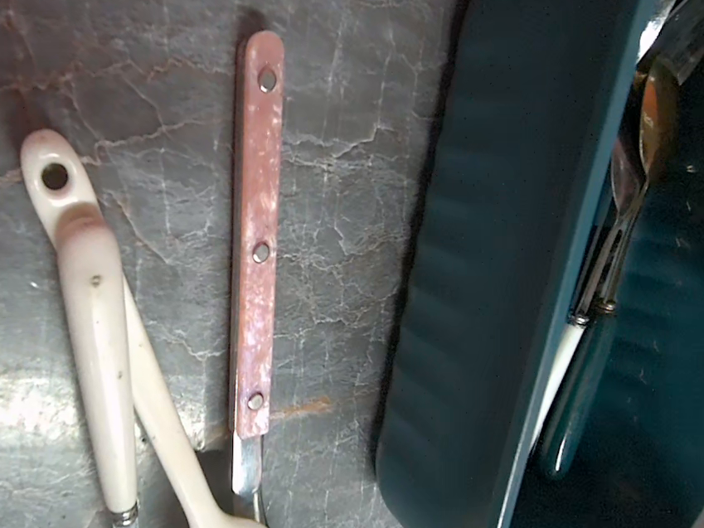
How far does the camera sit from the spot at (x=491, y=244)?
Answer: Approximately 18.2 cm.
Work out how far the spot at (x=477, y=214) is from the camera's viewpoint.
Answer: Approximately 18.7 cm.
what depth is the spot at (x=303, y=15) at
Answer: Approximately 16.4 cm.
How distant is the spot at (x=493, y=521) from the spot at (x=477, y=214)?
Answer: Approximately 8.6 cm.
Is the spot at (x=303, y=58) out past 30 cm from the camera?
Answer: No.
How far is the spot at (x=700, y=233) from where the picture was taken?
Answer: Approximately 28.9 cm.
